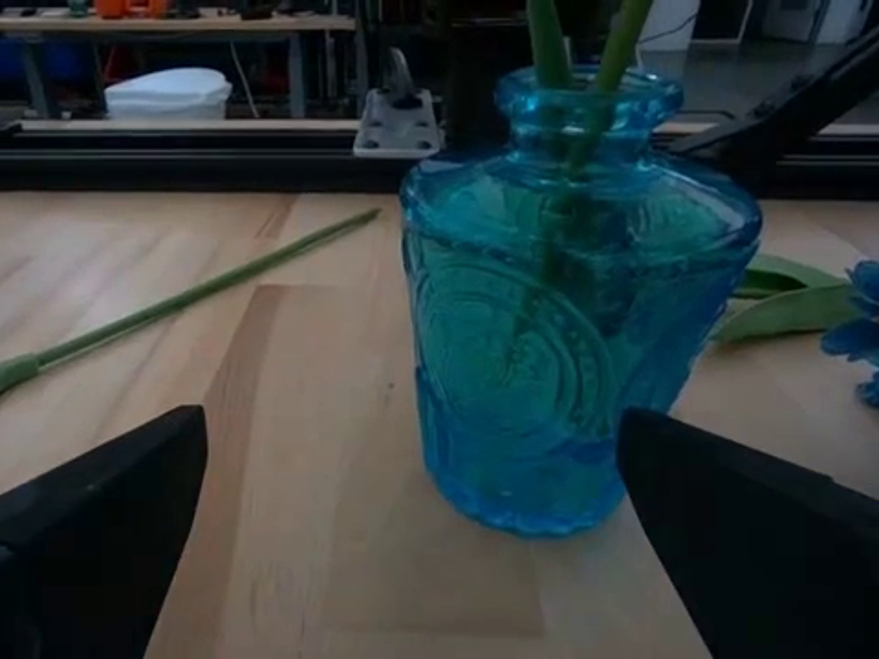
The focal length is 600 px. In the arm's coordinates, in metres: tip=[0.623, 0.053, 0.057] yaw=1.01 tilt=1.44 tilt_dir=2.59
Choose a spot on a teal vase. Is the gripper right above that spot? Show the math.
Teal vase: pixel (579, 238)
Spot straight below the gripper: (420, 595)
Gap right in the image: about 0.026 m
Gap up in the image: about 0.008 m
Image right, in the arm's axes = (cos(yaw), sin(yaw)) = (cos(1.01), sin(1.01)) = (0.532, 0.847)
Image up, in the arm's axes = (-sin(yaw), cos(yaw)) = (-0.847, 0.532)
Move = gap right * image right + gap up * image up = 0.026 * (0.532, 0.847) + 0.008 * (-0.847, 0.532) = (0.007, 0.026) m
Goal = tip + move = (0.623, 0.053) + (0.007, 0.026) = (0.630, 0.079) m
Distance to move = sqrt(0.007^2 + 0.026^2) = 0.027 m
Lined up (within 0.02 m)? 0.027 >= 0.02, so no
